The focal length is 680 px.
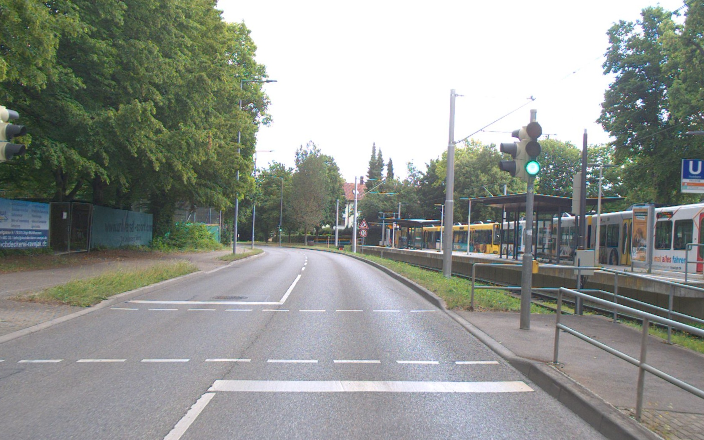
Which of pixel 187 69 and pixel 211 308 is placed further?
pixel 187 69

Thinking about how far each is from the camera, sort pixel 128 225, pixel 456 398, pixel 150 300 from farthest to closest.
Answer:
pixel 128 225, pixel 150 300, pixel 456 398

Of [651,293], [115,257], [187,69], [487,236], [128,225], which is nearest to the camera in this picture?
[651,293]

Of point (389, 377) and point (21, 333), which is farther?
point (21, 333)

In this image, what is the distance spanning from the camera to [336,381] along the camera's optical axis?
7.14 metres

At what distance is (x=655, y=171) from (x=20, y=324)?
37.2 metres

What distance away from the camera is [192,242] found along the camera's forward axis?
1772 inches

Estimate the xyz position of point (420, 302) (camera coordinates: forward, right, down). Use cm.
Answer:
(1541, 155, 179)

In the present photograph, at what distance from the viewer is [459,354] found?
8.81 m

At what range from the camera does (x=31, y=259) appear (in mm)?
23098

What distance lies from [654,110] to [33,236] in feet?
115

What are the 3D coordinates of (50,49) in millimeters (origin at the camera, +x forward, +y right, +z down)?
(14031, -6114, -3304)

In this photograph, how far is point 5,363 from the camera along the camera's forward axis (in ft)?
26.7

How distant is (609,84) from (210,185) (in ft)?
89.2

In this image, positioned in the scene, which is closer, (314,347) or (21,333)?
(314,347)

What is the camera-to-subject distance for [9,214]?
22.9 metres

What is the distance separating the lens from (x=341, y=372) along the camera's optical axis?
7.64m

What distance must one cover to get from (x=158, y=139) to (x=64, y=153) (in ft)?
12.3

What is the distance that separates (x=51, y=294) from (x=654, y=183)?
37643 mm

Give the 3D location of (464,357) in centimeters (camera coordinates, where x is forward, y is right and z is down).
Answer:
(863, 144, 167)

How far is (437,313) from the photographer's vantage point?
13277 mm

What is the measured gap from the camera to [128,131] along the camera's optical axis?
19.7 metres

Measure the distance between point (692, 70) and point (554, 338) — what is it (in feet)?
110
